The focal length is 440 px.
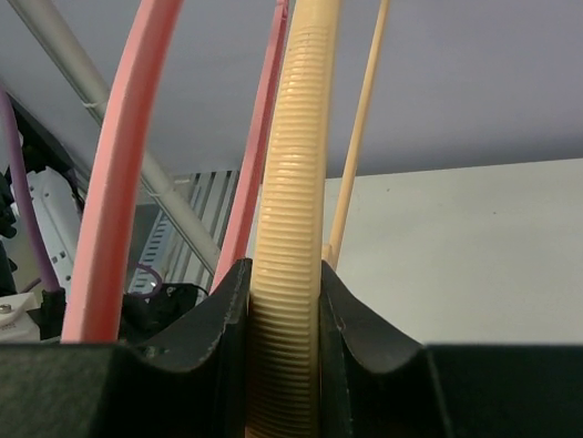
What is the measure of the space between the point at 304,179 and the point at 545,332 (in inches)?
17.73

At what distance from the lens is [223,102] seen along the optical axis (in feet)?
1.99

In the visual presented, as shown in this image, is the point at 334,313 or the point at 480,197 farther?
the point at 480,197

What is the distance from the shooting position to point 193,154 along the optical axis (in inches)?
27.96

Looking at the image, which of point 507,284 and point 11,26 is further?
point 11,26

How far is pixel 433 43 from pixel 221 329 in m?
0.49

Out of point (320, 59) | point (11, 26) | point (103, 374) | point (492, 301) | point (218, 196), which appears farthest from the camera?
point (218, 196)

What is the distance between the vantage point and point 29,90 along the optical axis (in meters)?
0.64

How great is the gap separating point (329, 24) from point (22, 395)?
0.12 meters

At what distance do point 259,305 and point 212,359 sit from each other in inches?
1.50

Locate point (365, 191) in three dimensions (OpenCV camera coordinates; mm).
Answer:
(106, -40, 629)

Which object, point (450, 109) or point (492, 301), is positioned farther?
point (450, 109)

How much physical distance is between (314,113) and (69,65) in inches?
8.52

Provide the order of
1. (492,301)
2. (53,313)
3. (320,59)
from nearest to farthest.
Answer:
(320,59) < (53,313) < (492,301)

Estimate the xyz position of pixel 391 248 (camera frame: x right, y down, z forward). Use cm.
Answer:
(12.9, 3.8, 56.2)

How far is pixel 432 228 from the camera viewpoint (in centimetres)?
56.2

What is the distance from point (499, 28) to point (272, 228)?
468 mm

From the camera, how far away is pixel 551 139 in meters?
0.58

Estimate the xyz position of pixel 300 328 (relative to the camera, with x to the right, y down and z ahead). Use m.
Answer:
(0.002, 0.026, 0.104)

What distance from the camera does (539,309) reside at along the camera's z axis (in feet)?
1.54

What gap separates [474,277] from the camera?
1.670ft

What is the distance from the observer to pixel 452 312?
0.49m

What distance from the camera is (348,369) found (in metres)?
0.07
